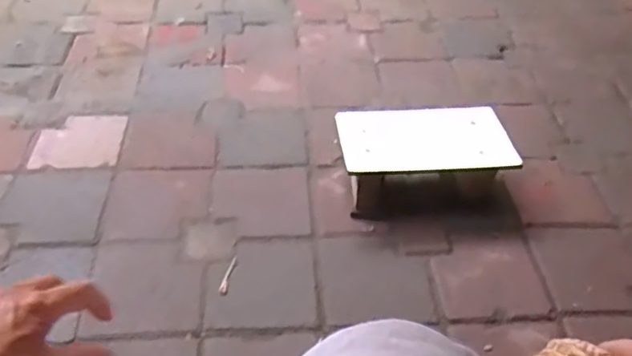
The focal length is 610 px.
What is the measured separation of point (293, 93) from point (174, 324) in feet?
2.39

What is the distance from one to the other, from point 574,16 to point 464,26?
1.213 ft

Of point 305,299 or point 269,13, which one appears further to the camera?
point 269,13

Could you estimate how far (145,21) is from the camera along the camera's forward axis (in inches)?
70.19

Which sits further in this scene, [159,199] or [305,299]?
[159,199]

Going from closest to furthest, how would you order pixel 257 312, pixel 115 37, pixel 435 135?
pixel 257 312 → pixel 435 135 → pixel 115 37

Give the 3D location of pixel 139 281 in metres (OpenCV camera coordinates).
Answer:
(-0.312, 0.184, 1.082)

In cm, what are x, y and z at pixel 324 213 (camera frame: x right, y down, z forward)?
(1.7, 7.0, 120.3)

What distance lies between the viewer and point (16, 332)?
39.9 cm

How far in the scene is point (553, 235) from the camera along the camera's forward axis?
1.24 metres

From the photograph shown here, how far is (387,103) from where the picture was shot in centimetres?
156.7

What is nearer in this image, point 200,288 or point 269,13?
point 200,288

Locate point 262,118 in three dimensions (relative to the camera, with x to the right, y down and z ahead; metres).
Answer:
(-0.127, -0.143, 1.456)

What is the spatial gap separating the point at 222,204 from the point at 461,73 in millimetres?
790

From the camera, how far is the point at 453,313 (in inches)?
41.38

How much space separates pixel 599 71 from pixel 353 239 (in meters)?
0.95

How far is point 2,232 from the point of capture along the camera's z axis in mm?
1157

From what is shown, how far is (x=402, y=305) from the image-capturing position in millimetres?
1064

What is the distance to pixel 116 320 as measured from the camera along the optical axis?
3.300ft

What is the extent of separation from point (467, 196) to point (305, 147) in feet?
1.22

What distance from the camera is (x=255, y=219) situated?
1202 mm

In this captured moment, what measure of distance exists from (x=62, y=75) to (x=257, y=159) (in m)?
0.60

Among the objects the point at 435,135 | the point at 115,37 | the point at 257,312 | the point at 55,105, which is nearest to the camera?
the point at 257,312
